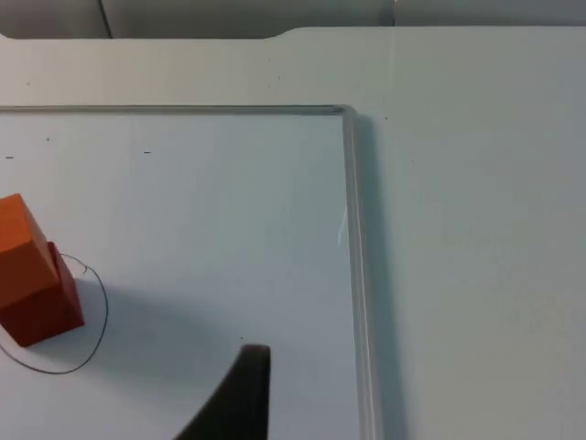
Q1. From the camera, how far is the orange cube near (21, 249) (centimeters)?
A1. Looks like 36.2cm.

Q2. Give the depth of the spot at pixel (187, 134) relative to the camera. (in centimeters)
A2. That's 59.9cm.

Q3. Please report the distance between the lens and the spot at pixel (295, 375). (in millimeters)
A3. I'd estimate 409mm.

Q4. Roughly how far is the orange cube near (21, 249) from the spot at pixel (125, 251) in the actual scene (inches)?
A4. 5.2in

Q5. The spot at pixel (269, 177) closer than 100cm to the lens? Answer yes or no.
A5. yes

